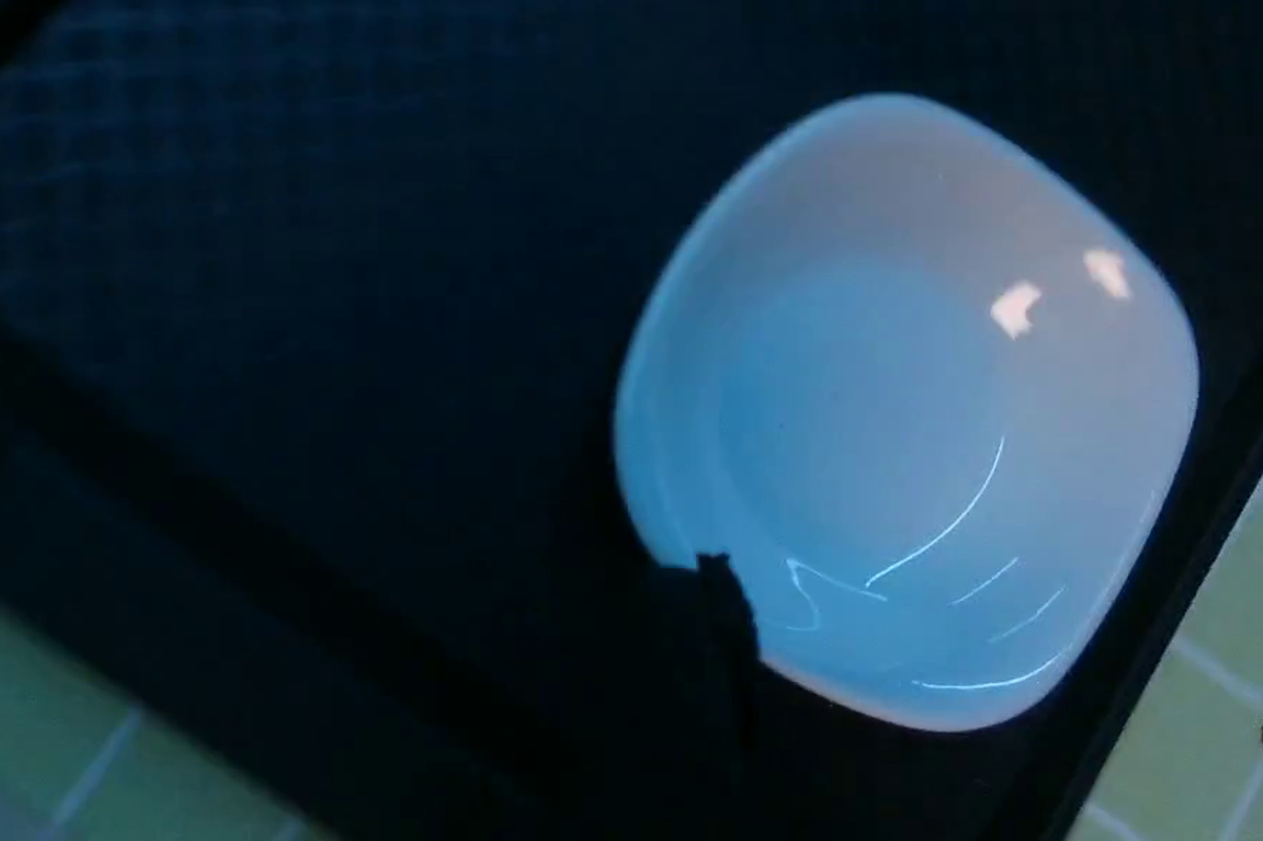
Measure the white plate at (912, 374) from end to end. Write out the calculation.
True size: about 13.6 cm
Opposite edges: (761, 646), (1046, 171)
Size in the image = sqrt((1046 - 761)^2 + (646 - 171)^2) = 554 px
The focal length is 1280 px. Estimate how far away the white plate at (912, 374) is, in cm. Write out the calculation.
Distance = focal length * true size / size in the image = 1280 * 13.6 / 554 = 31.4 cm
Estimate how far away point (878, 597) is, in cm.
29.8
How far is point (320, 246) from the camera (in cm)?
29.3
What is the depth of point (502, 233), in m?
0.303
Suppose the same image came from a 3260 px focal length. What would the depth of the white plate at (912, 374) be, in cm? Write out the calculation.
Distance = focal length * true size / size in the image = 3260 * 13.6 / 554 = 80.0 cm
